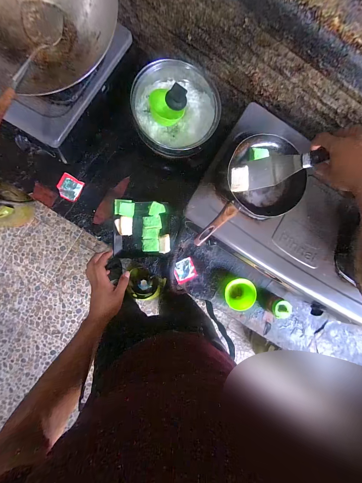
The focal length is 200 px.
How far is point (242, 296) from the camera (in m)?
0.713
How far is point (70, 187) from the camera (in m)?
0.702
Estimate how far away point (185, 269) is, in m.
0.737
